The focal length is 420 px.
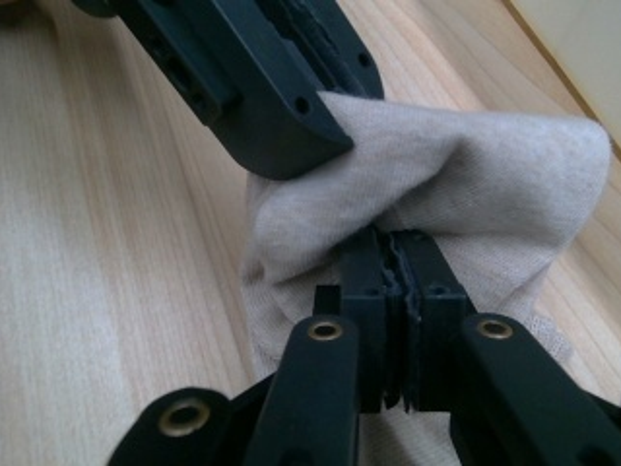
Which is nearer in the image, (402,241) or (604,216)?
(402,241)

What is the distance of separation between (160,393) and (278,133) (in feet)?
0.232

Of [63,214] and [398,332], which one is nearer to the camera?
[398,332]

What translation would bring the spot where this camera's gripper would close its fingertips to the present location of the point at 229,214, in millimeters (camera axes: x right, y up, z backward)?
(-42, 12, -16)

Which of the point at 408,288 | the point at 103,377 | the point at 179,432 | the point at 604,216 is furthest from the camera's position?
the point at 604,216

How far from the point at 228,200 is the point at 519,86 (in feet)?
0.392

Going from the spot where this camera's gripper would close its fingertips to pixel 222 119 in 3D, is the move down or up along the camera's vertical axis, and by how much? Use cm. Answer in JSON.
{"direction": "up", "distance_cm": 2.8}

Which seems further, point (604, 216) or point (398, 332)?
point (604, 216)

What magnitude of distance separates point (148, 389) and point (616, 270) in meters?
0.139

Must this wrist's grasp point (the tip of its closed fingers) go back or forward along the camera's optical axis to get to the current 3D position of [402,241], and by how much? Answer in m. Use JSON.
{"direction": "back", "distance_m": 0.031}

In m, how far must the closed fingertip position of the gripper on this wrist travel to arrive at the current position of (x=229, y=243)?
0.043

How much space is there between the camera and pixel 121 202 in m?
0.127

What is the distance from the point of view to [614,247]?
0.128 meters

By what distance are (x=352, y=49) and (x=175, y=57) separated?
3.2 centimetres

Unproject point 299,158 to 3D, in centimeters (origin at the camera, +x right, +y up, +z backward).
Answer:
(-0.2, 1.3, -7.1)

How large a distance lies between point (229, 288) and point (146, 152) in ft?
0.172

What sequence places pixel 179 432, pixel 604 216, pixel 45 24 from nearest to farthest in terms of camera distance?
pixel 179 432
pixel 604 216
pixel 45 24

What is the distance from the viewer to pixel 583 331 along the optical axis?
0.116 m

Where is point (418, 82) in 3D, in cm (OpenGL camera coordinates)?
(4.1, 5.6, -15.5)

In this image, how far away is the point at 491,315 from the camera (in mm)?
63

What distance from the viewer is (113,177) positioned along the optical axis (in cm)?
13.1

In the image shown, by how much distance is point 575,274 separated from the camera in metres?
0.124

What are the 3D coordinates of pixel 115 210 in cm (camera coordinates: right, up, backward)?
(-5.6, 0.6, -12.6)

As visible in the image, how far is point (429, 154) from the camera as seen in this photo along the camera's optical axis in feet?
0.225

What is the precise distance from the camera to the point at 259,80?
69mm

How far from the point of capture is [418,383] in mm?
67

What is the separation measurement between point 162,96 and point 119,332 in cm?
7.9
